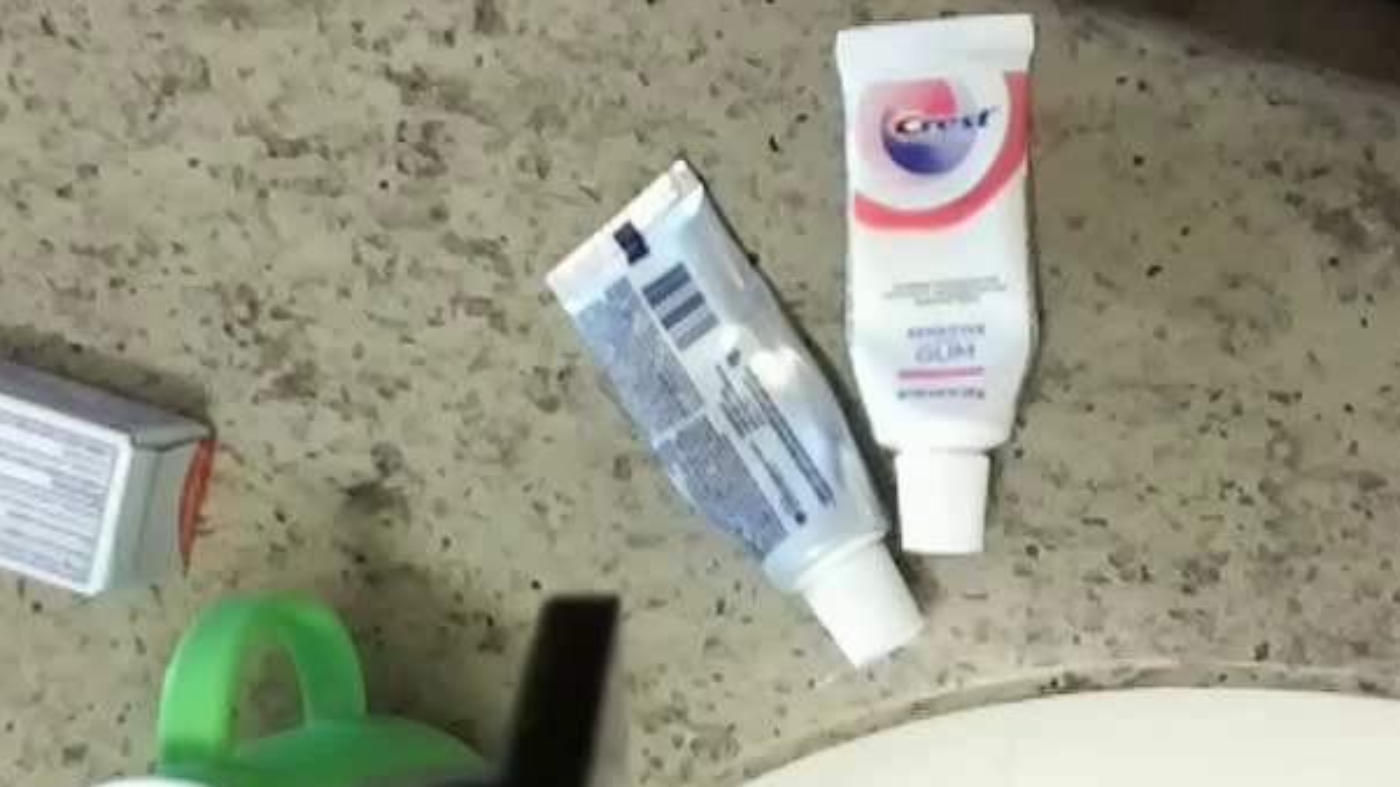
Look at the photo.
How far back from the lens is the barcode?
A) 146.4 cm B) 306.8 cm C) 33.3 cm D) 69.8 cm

C

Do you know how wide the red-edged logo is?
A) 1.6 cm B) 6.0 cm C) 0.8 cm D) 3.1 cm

D

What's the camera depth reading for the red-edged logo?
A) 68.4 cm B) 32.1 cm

B

